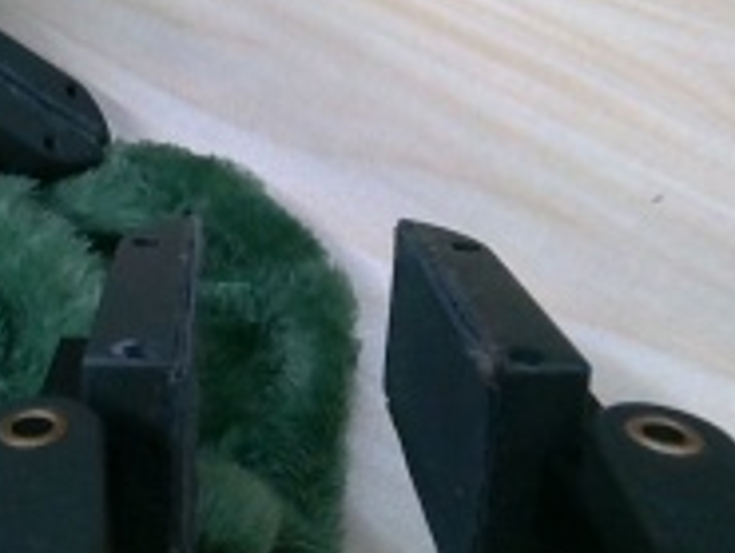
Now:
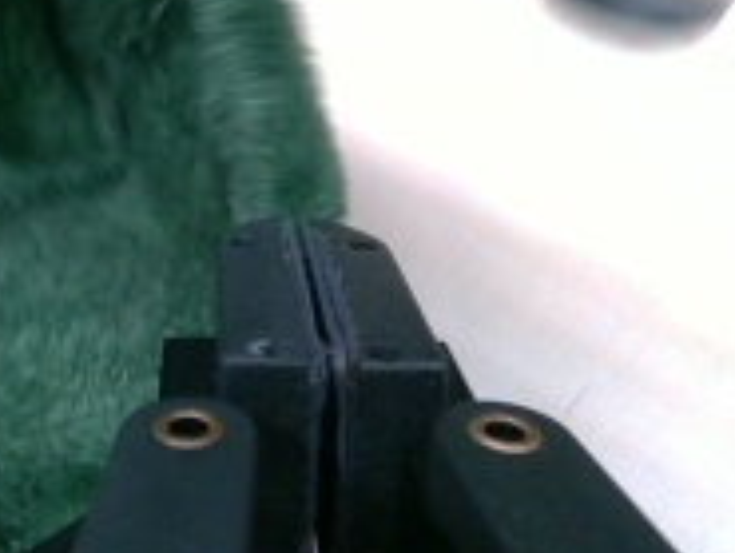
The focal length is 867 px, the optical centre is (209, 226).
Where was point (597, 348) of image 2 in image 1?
[667, 158]
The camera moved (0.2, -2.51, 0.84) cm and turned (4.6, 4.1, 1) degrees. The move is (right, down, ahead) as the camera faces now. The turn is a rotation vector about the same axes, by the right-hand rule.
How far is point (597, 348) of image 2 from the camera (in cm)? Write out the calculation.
In image 1: (667, 158)
Lens distortion: small
With the camera's turn undone = (667, 158) rotated by (-4.6, -4.1, -1) degrees = (588, 222)
Shift in y = 222 - 348 = -126 px
Pixels from centre = 222 - 226 = -4 px
Depth = (focal length * move down - pixels from centre * move ahead) / shift = (867 * (-2.51) - (-4) * 0.84) / (-126) = (-2176.17 - (-3.36)) / (-126) = -2172.81 / (-126) = 17.2 cm
